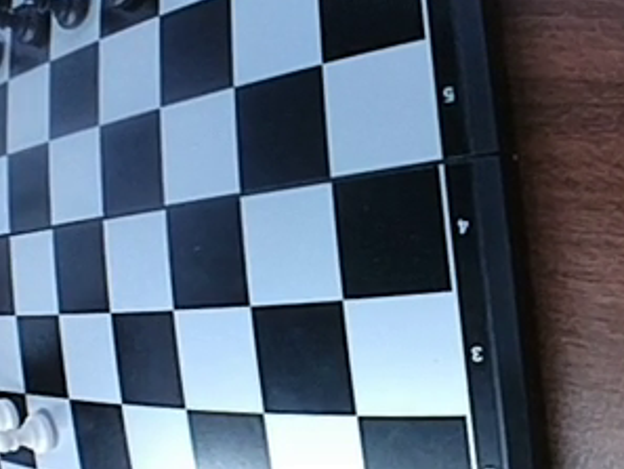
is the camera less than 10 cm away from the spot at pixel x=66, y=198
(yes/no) No.
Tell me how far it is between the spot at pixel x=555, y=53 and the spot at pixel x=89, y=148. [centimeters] 16.3 cm.
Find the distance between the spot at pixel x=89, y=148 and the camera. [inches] 9.8 in.
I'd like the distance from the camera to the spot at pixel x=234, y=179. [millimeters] 211 mm.
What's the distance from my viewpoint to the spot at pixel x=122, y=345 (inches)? 9.4 in.
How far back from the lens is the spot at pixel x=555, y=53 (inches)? 6.8 in.
